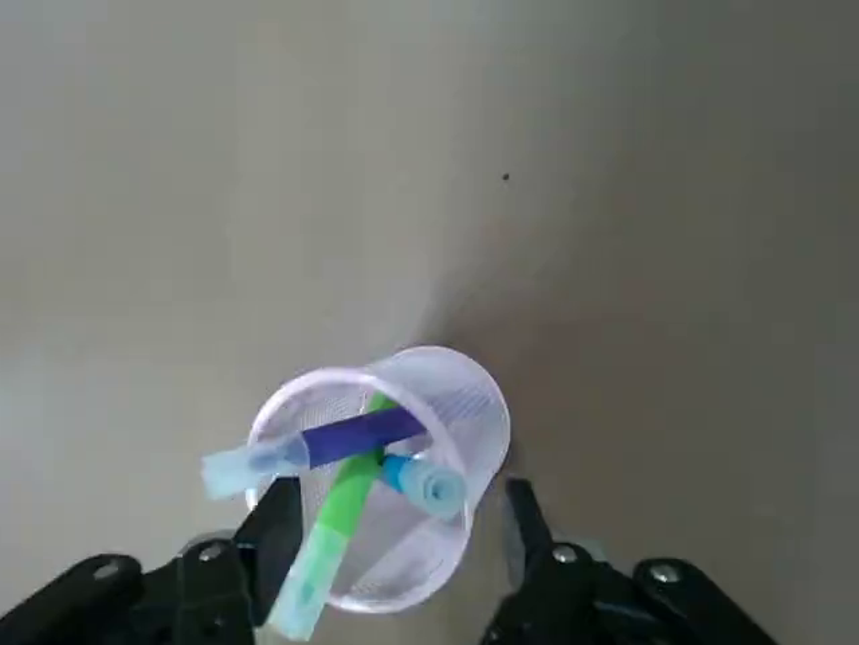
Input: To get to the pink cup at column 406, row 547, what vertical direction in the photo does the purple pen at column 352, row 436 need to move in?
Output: down
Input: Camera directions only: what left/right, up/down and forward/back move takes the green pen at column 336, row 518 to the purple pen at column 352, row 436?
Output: 0.5 centimeters to the right, 2.9 centimeters up, 1.1 centimeters forward
